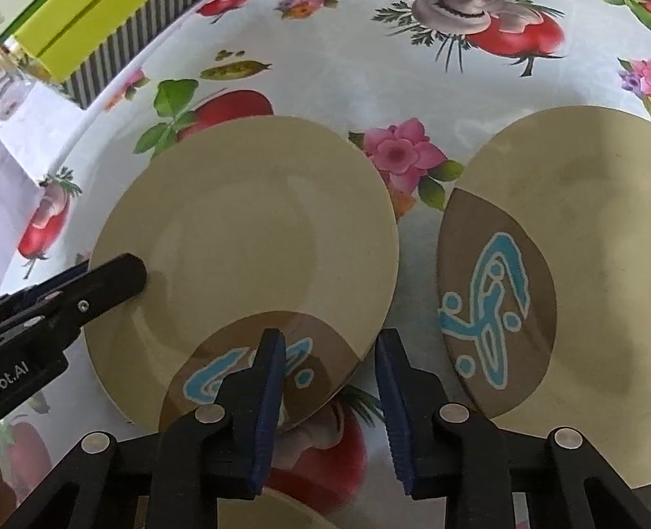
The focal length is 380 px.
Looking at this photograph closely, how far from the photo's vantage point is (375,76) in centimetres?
18.8

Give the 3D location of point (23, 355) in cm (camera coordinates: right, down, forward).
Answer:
(-8.9, 2.9, 8.5)

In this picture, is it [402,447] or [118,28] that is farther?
[118,28]

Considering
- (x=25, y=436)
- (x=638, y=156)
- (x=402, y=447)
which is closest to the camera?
(x=402, y=447)

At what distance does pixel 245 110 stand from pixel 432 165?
114 millimetres

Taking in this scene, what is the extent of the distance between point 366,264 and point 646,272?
114mm

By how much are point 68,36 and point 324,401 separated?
14.91 inches

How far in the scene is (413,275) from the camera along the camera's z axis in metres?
0.145

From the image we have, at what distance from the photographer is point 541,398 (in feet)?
0.342

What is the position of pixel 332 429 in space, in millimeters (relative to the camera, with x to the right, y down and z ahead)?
(3, 61, 132)

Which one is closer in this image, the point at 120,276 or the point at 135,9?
the point at 120,276

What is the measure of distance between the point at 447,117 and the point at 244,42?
6.38 inches

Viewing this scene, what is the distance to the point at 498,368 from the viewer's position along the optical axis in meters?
0.109

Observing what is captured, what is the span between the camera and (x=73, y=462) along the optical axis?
0.059 metres

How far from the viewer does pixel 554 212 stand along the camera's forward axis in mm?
126

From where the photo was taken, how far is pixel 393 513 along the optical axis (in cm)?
11.5

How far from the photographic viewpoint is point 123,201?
0.583ft

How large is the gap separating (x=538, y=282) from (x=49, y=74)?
1.410 feet

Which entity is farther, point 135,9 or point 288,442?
point 135,9

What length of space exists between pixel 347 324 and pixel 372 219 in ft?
0.138

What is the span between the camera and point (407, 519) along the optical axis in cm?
11.3

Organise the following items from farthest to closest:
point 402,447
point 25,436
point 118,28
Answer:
point 118,28 > point 25,436 > point 402,447

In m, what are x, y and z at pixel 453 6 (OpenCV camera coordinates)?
(0.083, -0.165, 0.196)
